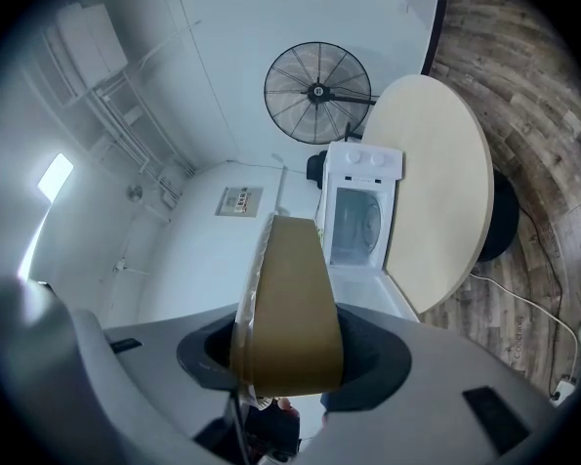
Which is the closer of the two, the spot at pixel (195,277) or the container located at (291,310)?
Going with the container located at (291,310).
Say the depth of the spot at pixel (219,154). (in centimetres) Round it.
I'd say 191 cm.
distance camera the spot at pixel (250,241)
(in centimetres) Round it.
Around 149 cm.
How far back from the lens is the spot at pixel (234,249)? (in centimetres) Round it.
Estimated at 147 cm.
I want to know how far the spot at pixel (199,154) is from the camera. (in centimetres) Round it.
Roughly 189 cm from the viewpoint.
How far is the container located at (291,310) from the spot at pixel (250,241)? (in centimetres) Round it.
~147 cm
